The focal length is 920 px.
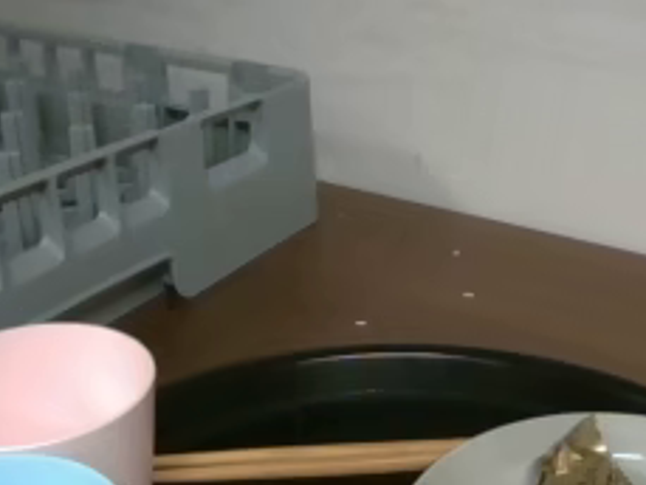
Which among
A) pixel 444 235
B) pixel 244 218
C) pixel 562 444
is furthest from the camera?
pixel 444 235

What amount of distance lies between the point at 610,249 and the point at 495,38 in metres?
0.17

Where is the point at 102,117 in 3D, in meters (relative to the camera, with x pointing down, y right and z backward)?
(-0.095, -0.166, -0.735)

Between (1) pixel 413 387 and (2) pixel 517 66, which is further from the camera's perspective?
(2) pixel 517 66

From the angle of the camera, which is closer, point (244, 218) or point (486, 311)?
point (486, 311)

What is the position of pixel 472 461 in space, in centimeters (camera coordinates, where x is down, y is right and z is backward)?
(9.2, 6.3, -37.5)

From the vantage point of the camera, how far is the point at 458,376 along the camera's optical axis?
45.3cm

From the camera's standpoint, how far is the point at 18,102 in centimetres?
76.6

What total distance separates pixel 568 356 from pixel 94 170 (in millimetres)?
271

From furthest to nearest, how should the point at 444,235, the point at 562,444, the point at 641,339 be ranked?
the point at 444,235
the point at 641,339
the point at 562,444

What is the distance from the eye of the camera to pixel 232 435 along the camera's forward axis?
1.393 ft

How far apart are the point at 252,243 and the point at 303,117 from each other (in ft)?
0.33

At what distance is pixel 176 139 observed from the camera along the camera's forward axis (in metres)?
0.53

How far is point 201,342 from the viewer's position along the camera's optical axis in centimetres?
50.9

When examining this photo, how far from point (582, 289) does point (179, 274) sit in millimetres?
249

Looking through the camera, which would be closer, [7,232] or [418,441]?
[418,441]

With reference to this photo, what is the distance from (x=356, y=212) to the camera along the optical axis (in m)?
0.69

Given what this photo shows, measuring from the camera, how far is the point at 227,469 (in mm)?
393

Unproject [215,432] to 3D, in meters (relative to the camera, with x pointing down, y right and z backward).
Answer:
(0.088, -0.048, -0.425)

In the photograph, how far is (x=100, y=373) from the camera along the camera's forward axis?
33.6 cm

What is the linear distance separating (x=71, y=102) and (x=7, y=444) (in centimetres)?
45.5

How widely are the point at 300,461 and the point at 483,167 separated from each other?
0.34 metres

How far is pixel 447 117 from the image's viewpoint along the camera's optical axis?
67.2cm
